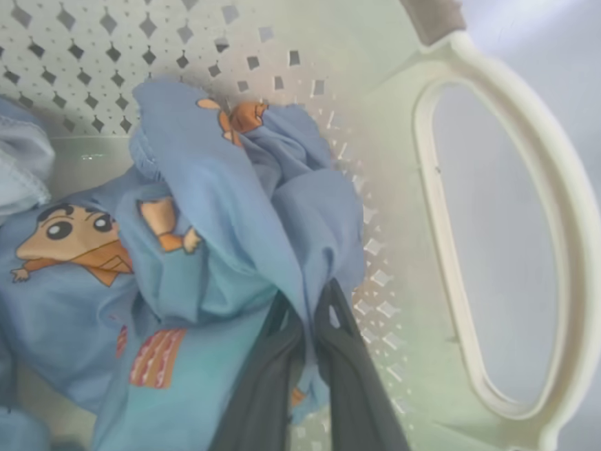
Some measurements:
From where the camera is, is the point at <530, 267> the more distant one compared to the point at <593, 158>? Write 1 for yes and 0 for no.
0
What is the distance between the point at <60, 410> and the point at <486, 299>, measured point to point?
about 13.3 inches
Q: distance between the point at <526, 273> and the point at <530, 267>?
about 0.3 inches
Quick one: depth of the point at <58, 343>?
about 6.2 inches
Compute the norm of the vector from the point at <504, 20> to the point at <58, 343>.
about 21.4 inches
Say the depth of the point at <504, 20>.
about 16.2 inches
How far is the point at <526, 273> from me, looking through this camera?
about 13.4 inches
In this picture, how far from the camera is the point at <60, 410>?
about 6.5 inches
